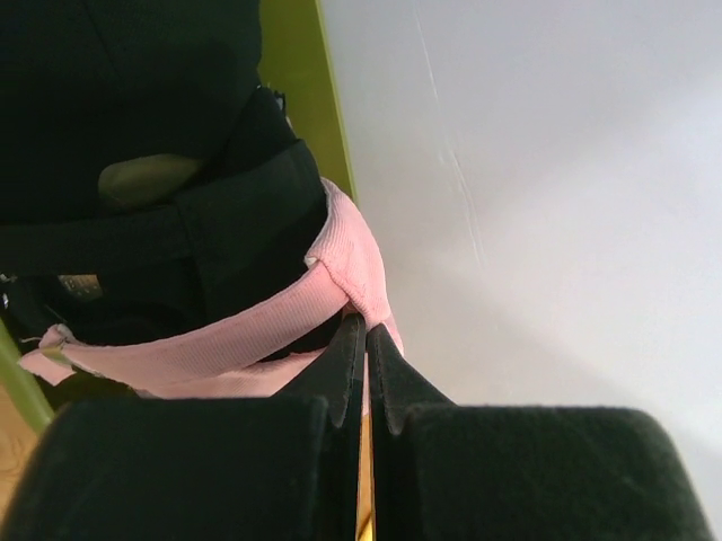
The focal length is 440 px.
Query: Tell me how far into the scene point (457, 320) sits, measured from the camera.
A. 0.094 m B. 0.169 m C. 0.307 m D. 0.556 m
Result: D
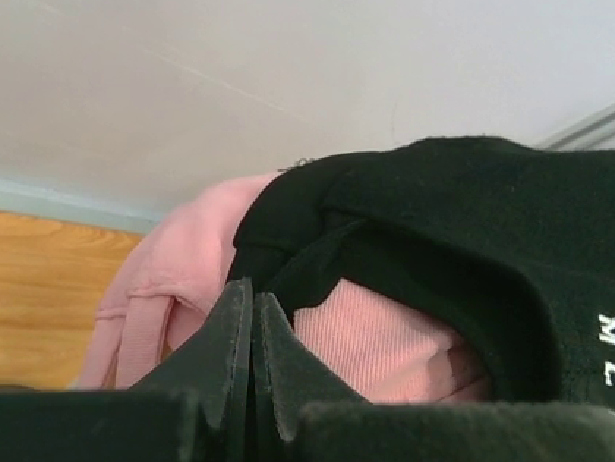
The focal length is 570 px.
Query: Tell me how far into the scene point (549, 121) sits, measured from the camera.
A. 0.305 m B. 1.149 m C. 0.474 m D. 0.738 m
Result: D
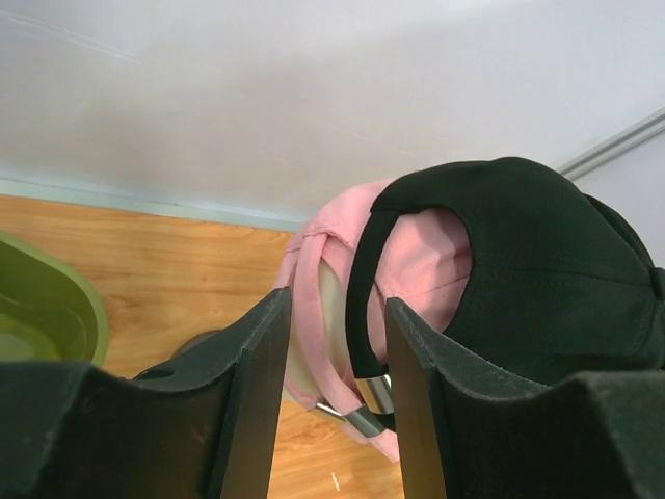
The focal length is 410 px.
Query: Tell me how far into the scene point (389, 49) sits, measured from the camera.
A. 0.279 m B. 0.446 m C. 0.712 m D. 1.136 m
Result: B
